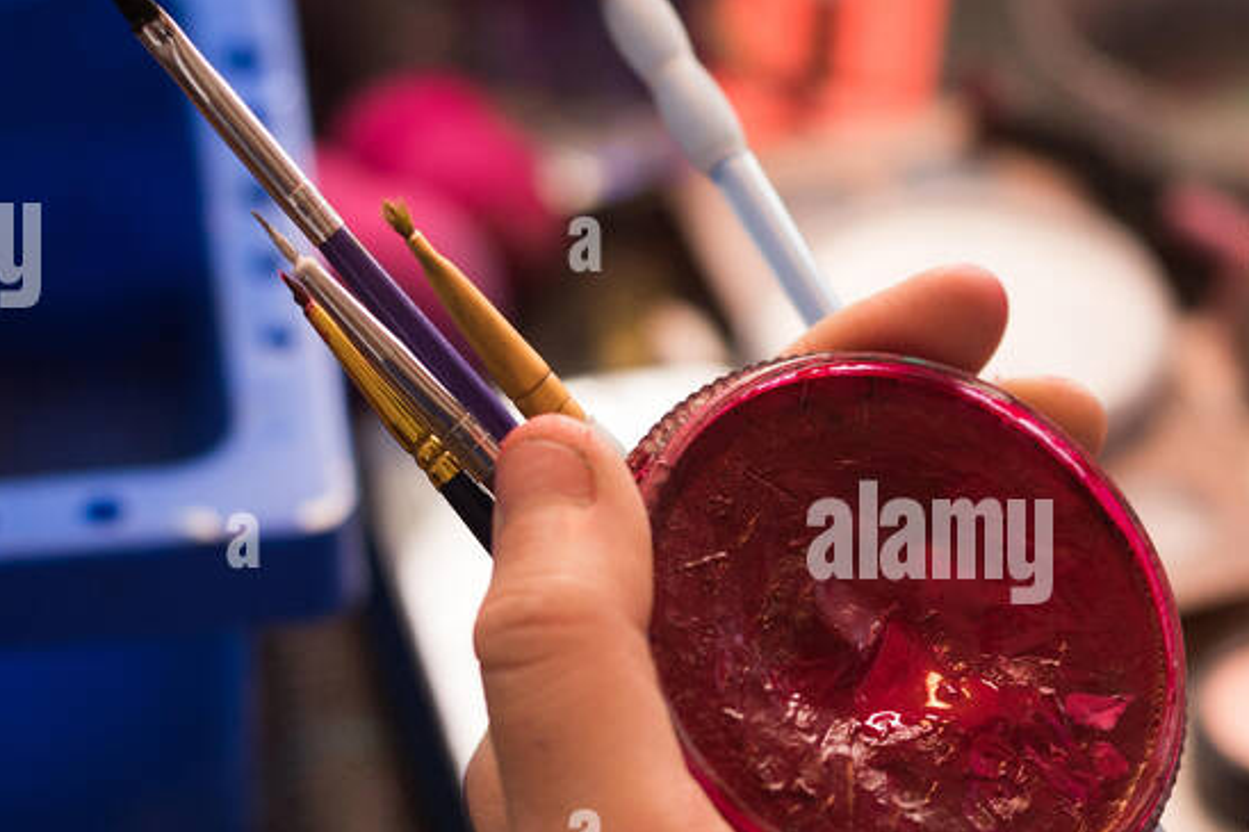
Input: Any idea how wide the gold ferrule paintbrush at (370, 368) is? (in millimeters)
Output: Somewhere near 6 millimeters.
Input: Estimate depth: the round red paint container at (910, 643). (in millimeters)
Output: Its depth is about 510 millimeters.
